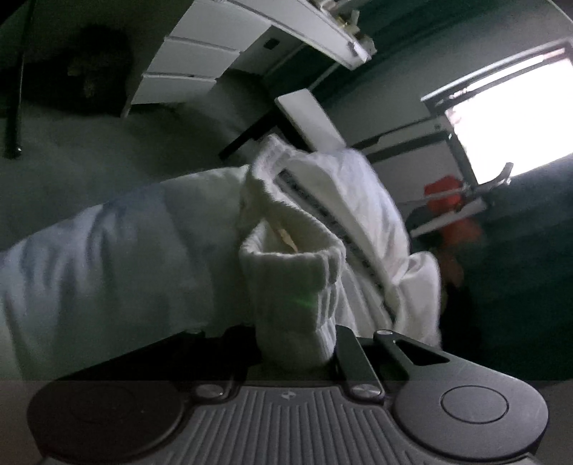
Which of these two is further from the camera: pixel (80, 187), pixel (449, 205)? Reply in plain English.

Comparing pixel (449, 205) and pixel (80, 187), the more distant object is pixel (449, 205).

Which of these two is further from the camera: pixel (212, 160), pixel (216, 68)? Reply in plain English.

Comparing pixel (216, 68) and pixel (212, 160), the more distant object is pixel (212, 160).

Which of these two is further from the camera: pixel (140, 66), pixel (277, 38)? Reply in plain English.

Comparing pixel (277, 38) and pixel (140, 66), the more distant object is pixel (277, 38).

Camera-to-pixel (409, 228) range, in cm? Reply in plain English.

Pixel (409, 228) appears at a camera distance of 119.1 cm.

